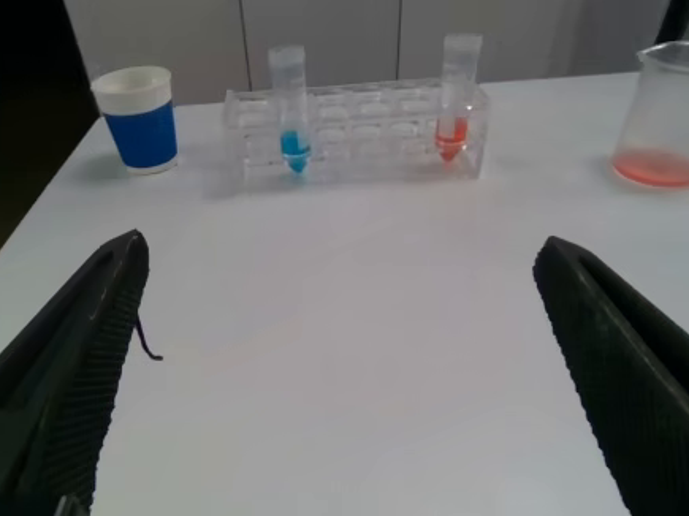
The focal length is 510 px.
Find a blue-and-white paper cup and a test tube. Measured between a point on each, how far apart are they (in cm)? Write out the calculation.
Blue-and-white paper cup: pixel (132, 89), depth: about 52.3 cm
Test tube: pixel (287, 57), depth: about 44.8 cm
Offset in the image plane: about 16.0 cm
Depth offset = 52.3 - 44.8 = 7.5 cm
Straight-line distance = sqrt(offset in the image plane^2 + depth offset^2) = sqrt(16.0^2 + 7.5^2) = 17.7 cm
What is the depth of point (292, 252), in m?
0.415
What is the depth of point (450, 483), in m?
0.257
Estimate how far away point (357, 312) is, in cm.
35.5
